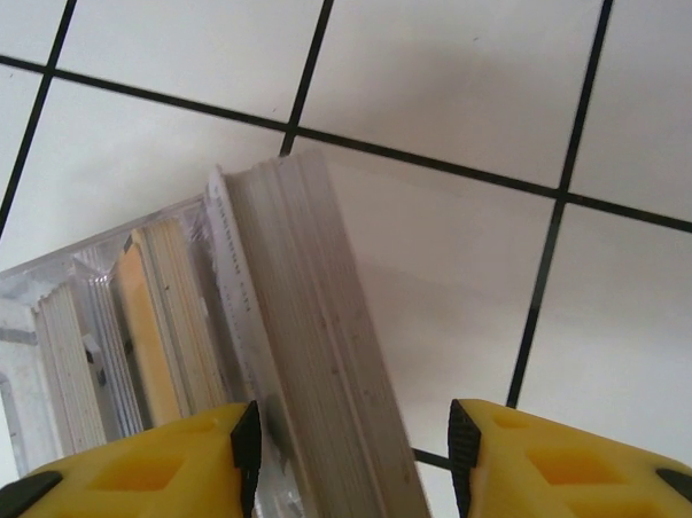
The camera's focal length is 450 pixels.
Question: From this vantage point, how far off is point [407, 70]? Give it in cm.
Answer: 16.6 cm.

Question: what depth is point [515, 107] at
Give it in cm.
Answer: 16.3 cm.

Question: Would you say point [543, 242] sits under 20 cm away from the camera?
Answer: Yes.

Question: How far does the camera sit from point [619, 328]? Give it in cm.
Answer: 15.5 cm.

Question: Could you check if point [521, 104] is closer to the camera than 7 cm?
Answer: No.

